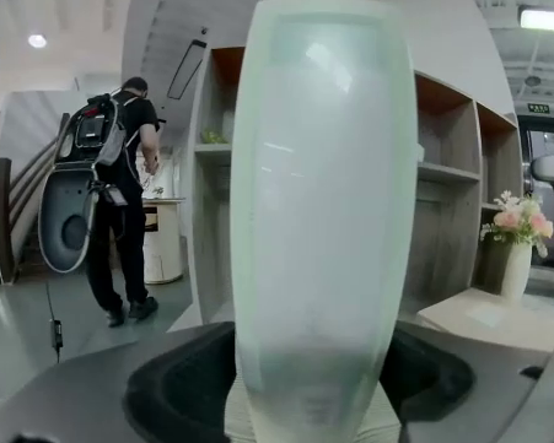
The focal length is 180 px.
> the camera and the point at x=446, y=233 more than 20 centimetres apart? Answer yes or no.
Yes.
